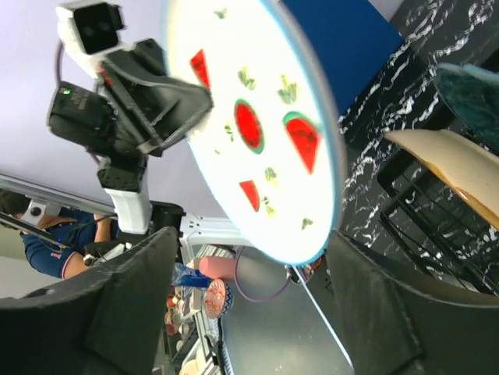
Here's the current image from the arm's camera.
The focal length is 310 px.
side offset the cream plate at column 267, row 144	1.2 centimeters to the right
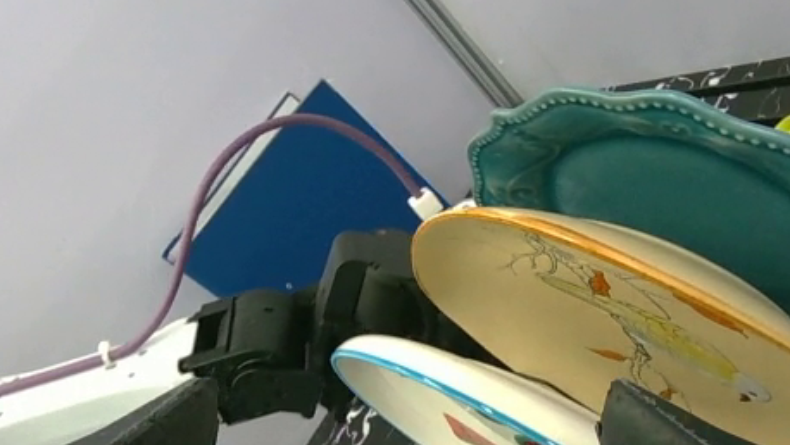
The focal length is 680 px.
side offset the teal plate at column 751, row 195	12.2 centimeters to the right
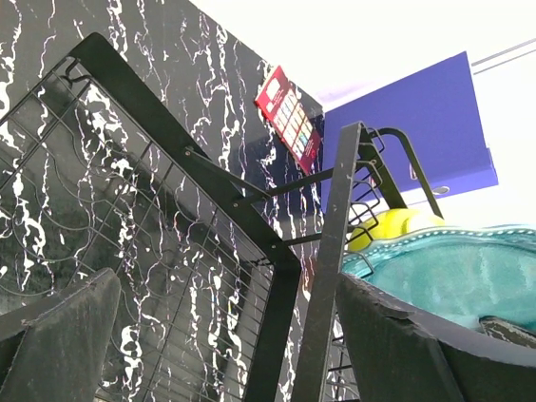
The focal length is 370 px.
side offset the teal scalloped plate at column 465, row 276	17.0 centimeters to the right
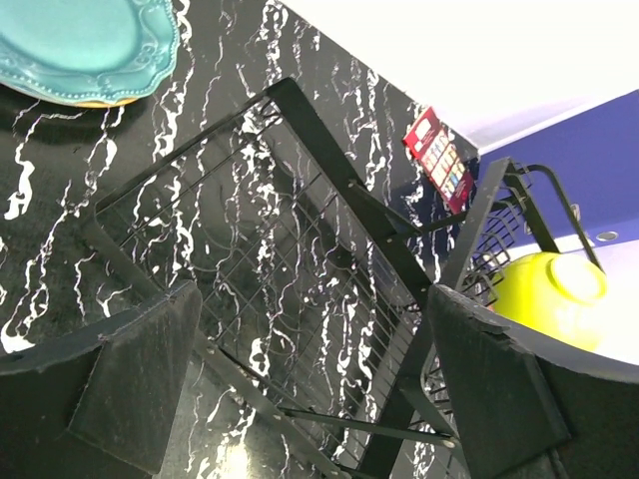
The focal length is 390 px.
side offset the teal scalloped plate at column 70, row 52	22.2 centimeters to the left
